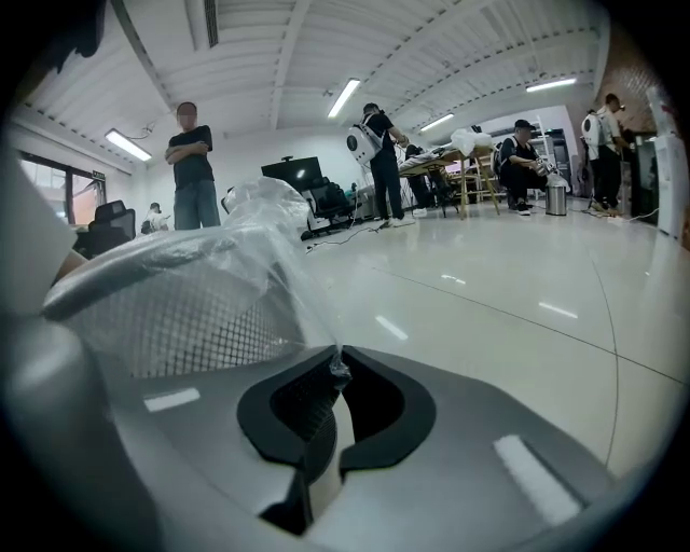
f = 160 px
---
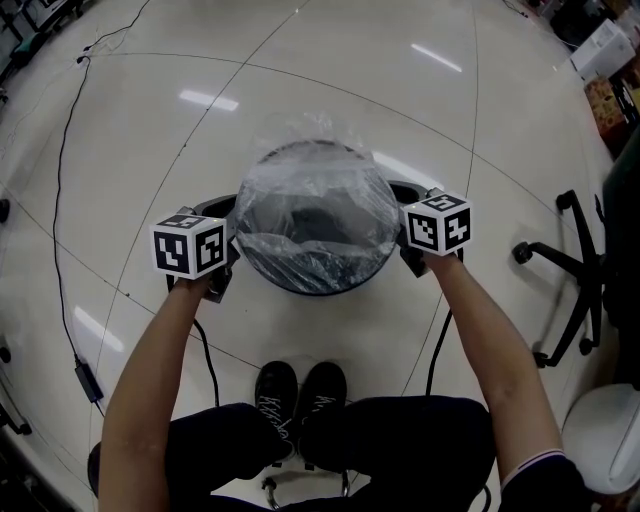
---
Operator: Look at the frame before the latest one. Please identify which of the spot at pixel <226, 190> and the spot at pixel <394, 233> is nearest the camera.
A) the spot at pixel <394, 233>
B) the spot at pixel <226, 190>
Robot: A) the spot at pixel <394, 233>
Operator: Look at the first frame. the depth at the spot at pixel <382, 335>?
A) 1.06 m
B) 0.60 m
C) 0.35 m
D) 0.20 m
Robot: C) 0.35 m
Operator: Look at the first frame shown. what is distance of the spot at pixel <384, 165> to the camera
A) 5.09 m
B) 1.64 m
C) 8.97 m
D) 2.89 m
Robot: B) 1.64 m
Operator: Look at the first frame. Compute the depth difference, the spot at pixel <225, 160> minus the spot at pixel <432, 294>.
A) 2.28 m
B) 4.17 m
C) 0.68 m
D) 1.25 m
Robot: A) 2.28 m
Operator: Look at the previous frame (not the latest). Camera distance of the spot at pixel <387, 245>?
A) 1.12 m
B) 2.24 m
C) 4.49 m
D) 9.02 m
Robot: A) 1.12 m
